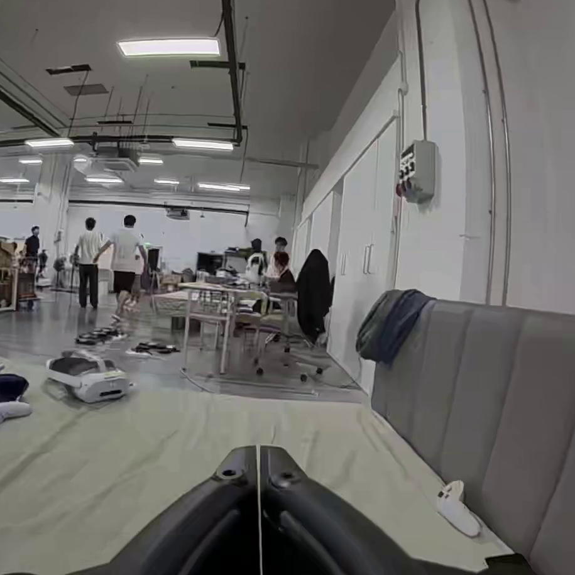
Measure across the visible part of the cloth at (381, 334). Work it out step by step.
Physical size ≈ 23.3 cm
Edge pixels: (366, 359), (409, 290)
Size in pixels = √((409 - 366)² + (359 - 290)²) = 81 px
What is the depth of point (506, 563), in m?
0.347
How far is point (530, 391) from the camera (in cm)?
43.9
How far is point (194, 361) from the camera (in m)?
3.476
